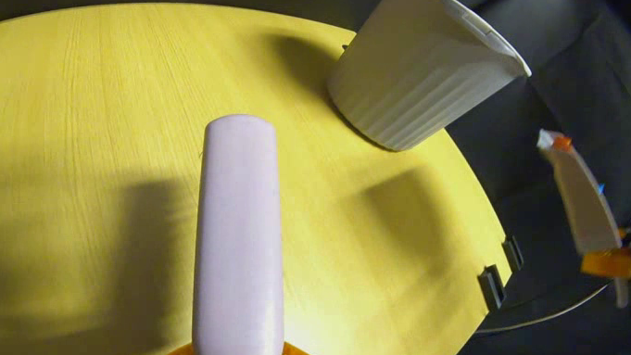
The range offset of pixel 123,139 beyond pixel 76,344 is ten centimetres.
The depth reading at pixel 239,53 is thirty-six centimetres.
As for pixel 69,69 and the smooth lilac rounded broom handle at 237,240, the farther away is pixel 69,69.
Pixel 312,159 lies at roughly thirty-two centimetres from the camera.
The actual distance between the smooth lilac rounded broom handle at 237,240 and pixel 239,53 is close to thirty-four centimetres.
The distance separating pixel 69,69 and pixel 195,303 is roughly thirty-one centimetres.
